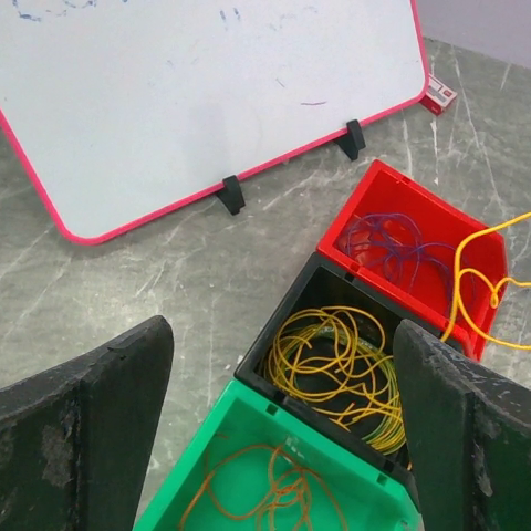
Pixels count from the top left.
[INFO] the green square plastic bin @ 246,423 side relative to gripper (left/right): left
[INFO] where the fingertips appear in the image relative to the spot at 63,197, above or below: below
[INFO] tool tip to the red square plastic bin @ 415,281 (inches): 14
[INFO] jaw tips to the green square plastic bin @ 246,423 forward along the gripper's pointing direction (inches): 2
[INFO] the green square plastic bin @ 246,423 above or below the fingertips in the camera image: below
